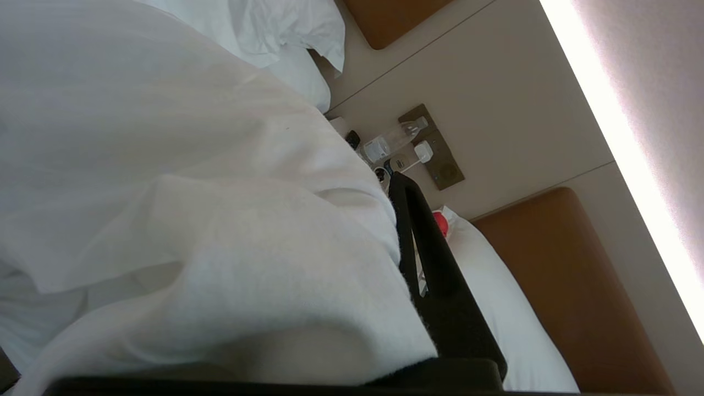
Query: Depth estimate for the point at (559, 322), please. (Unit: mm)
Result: Approximately 1015 millimetres
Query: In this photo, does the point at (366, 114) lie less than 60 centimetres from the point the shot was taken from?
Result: No
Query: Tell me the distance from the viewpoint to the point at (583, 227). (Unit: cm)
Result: Approximately 94.4 centimetres
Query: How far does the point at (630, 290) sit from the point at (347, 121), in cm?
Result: Approximately 93.0 centimetres
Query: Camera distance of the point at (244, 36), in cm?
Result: Approximately 67.2 centimetres
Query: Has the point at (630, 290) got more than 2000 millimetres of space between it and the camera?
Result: No
